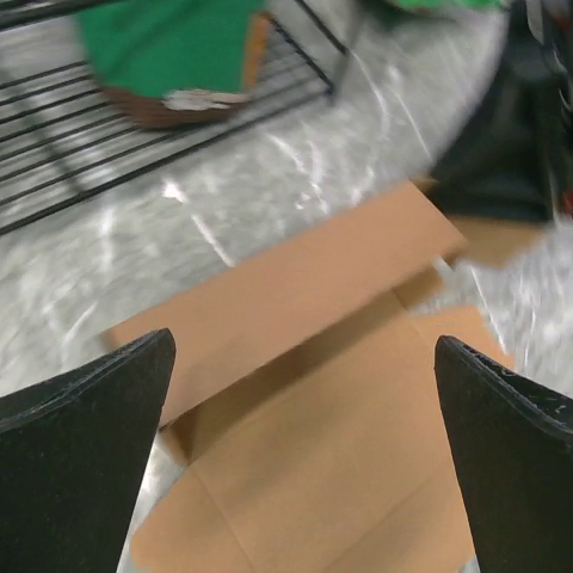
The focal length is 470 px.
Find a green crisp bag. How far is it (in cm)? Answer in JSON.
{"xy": [177, 62], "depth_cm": 27.6}
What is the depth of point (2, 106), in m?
0.32
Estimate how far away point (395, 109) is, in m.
0.41
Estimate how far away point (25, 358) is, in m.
0.27
